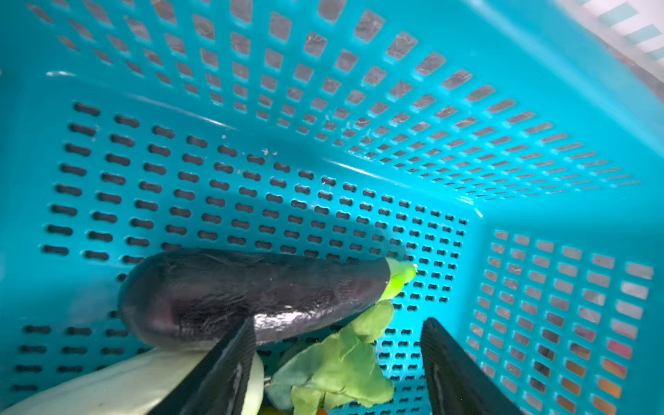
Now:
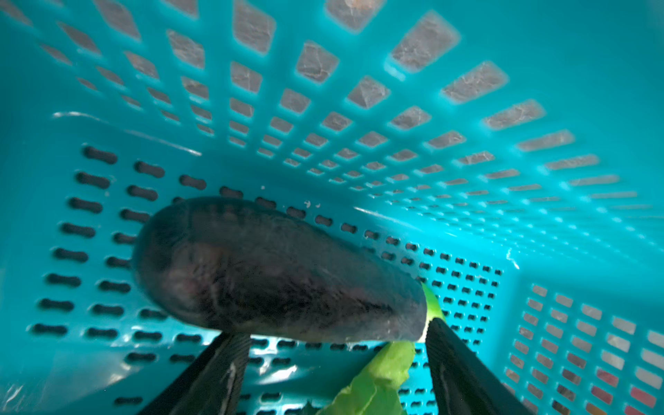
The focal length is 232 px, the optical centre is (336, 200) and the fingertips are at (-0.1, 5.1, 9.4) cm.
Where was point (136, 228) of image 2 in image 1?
[119, 169]
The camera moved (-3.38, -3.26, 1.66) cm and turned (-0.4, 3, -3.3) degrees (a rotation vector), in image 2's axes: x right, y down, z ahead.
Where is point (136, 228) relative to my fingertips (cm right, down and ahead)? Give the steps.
In image 1: (119, 169)
Lens distortion: small
Without the rotation = (119, 169) rotated by (0.4, -3, 3.3) degrees = (97, 152)
Disparity in y = 152 − 228 = -76 px
Pixels from centre = 152 − 200 = -48 px
Depth = (focal length × move down − pixels from centre × move ahead) / disparity = (232 × (-3.26) − (-48) × 1.66) / (-76) = (-756.32 − (-79.68)) / (-76) = -676.64 / (-76) = 8.9 cm
Right of the camera = (x − centre x) × depth / focal length = (136 − 336) × 8.9 / 232 = -7.7 cm
Down from the camera = (y − centre y) × depth / focal length = (228 − 200) × 8.9 / 232 = 1.1 cm
From the fingertips = (right, down, depth) − fingertips = (-7.7, 1.1, 8.9) − (-0.1, 5.1, 9.4) = (-7.6, -4.0, -0.5) cm
Between the fingers? no
